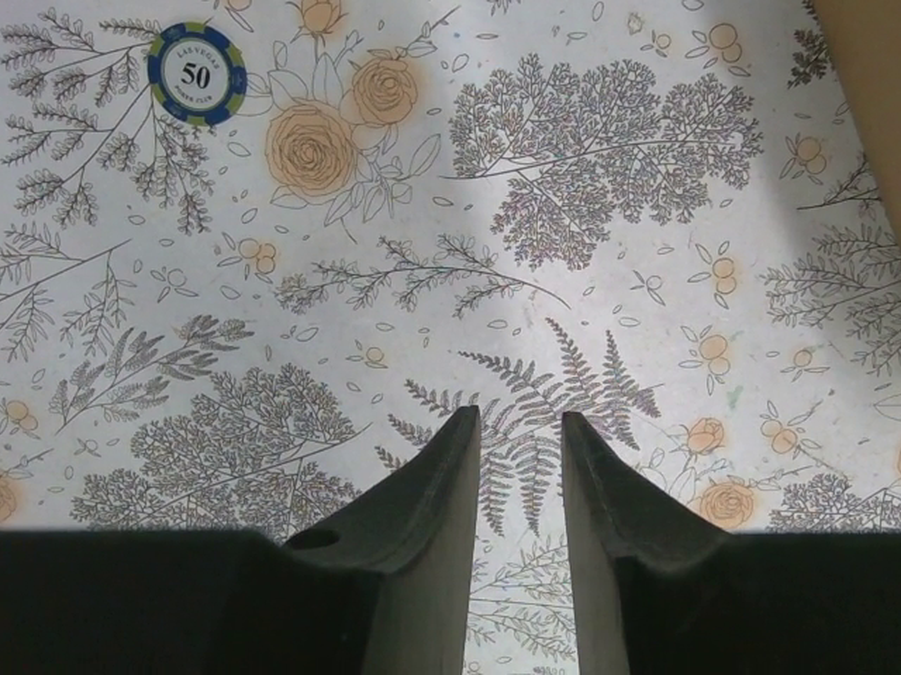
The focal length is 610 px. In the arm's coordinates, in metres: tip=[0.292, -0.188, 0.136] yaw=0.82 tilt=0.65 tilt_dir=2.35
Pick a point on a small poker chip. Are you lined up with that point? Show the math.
Small poker chip: pixel (194, 59)
Going straight down, the gripper lands at: (519, 320)
Offset right in the image ≈ -0.133 m
Offset up in the image ≈ 0.110 m
Image right, in the arm's axes = (cos(yaw), sin(yaw)) = (cos(0.82), sin(0.82)) = (0.682, 0.731)
Image up, in the arm's axes = (-sin(yaw), cos(yaw)) = (-0.731, 0.682)
Move = offset right × image right + offset up × image up = -0.133 × (0.682, 0.731) + 0.110 × (-0.731, 0.682) = (-0.171, -0.022) m
Goal = tip + move = (0.292, -0.188) + (-0.171, -0.022) = (0.121, -0.210) m
Length of the move = √((-0.171)² + (-0.022)²) = 0.172 m
Lined up (within 0.02 m)? 0.172 ≥ 0.02, so no
